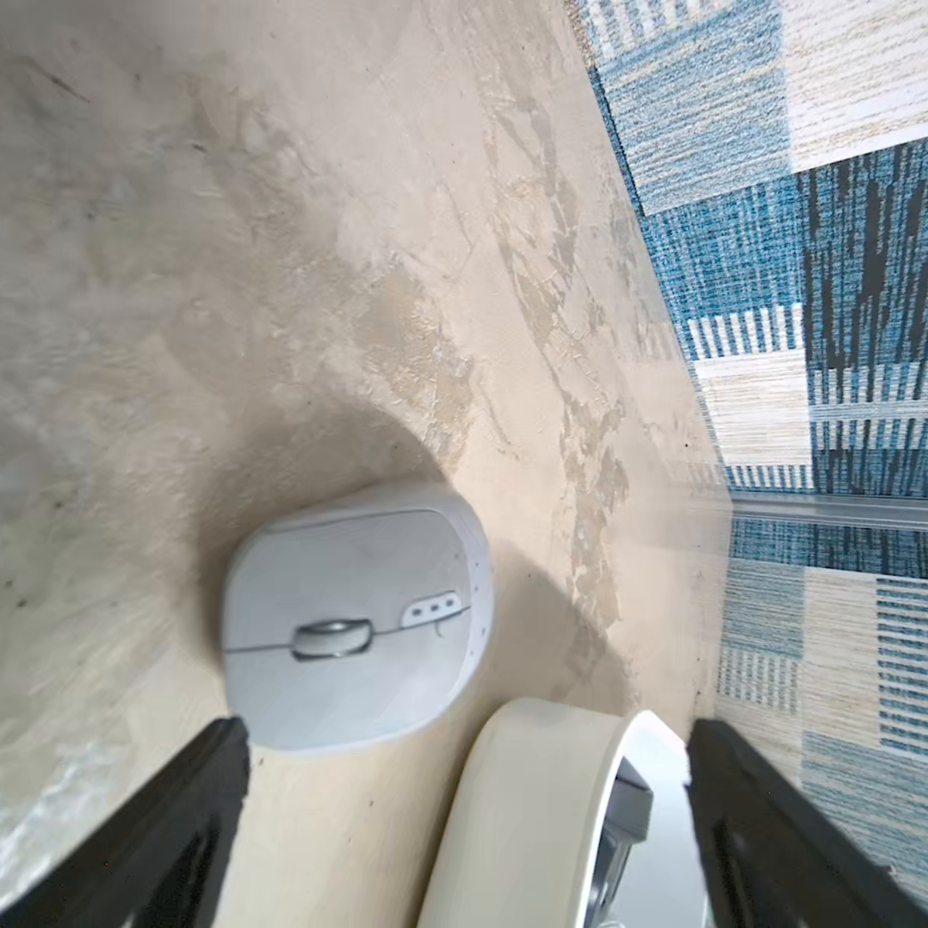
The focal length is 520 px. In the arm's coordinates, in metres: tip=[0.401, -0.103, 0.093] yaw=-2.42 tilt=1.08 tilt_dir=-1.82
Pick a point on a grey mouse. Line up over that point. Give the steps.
Grey mouse: at (355, 620)
Spot straight below the gripper: (318, 693)
Error right in the image ≈ 0.008 m
Error up in the image ≈ 0.014 m
Image right, in the arm's axes = (cos(yaw), sin(yaw)) = (cos(-2.42), sin(-2.42)) = (-0.751, -0.661)
Image up, in the arm's axes = (-sin(yaw), cos(yaw)) = (0.661, -0.751)
Move = error right · image right + error up · image up = 0.008 · (-0.751, -0.661) + 0.014 · (0.661, -0.751) = (0.003, -0.016) m
New position = tip + move = (0.401, -0.103) + (0.003, -0.016) = (0.404, -0.119) m
Length of the move = √(0.003² + (-0.016)²) = 0.016 m
Lined up before the move (within 0.02 m)? 0.016 < 0.02, so yes
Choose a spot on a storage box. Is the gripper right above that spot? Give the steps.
Storage box: at (527, 802)
Spot straight below the gripper: (318, 693)
Error right in the image ≈ 0.087 m
Error up in the image ≈ -0.062 m
Image right, in the arm's axes = (cos(yaw), sin(yaw)) = (cos(-2.42), sin(-2.42)) = (-0.751, -0.661)
Image up, in the arm's axes = (-sin(yaw), cos(yaw)) = (0.661, -0.751)
Move = error right · image right + error up · image up = 0.087 · (-0.751, -0.661) + (-0.062) · (0.661, -0.751) = (-0.106, -0.011) m
New position = tip + move = (0.401, -0.103) + (-0.106, -0.011) = (0.295, -0.114) m
Length of the move = √((-0.106)² + (-0.011)²) = 0.107 m
Lined up (within 0.02 m)? 0.107 ≥ 0.02, so no
